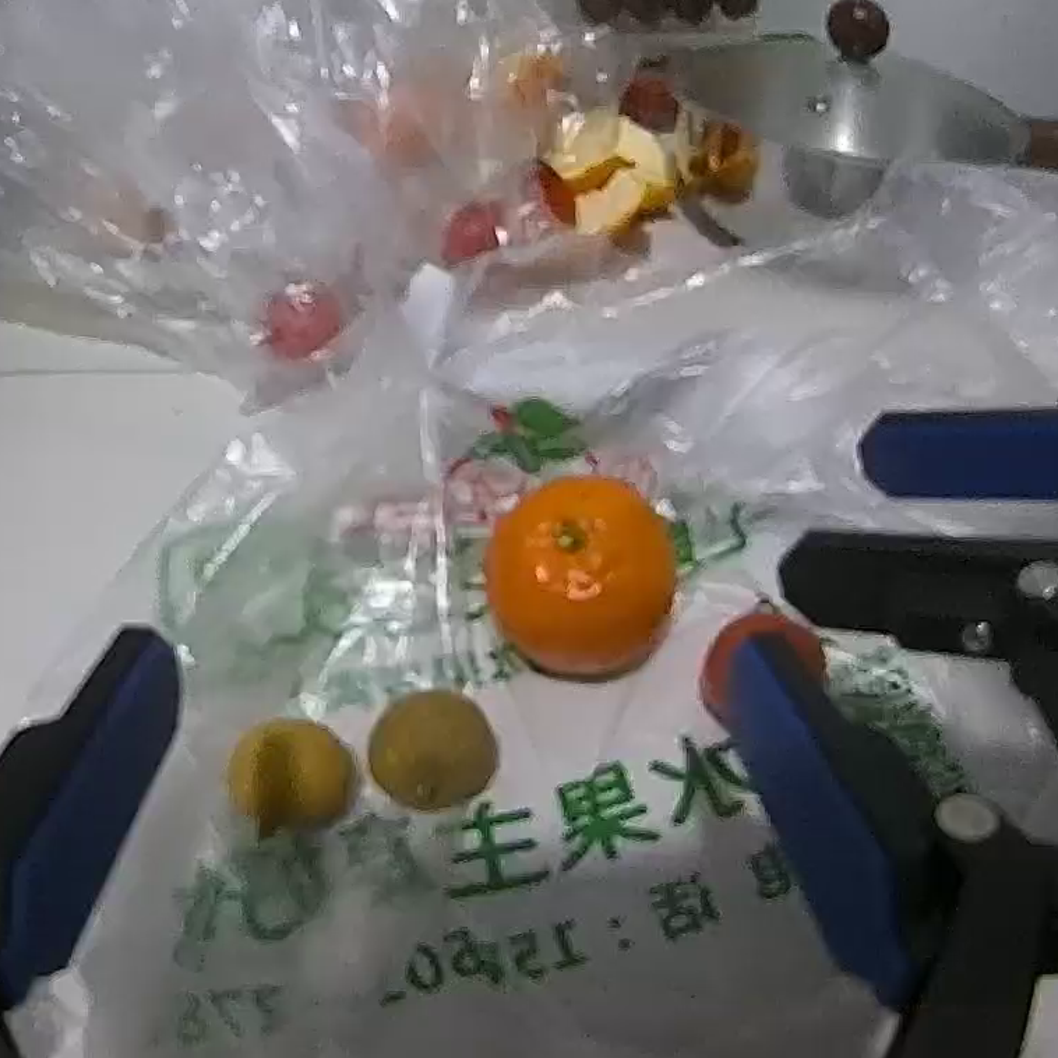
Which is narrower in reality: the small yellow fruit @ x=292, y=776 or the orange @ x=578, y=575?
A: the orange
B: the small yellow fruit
B
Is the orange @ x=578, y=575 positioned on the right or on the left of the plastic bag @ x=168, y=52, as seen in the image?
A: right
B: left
A
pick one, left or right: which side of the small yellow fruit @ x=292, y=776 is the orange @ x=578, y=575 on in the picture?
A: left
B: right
B
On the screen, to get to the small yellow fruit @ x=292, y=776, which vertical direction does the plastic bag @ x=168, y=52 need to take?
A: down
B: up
A
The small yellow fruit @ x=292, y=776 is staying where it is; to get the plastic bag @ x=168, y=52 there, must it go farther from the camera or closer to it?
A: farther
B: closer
B
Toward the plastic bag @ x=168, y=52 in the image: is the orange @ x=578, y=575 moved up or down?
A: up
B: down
A
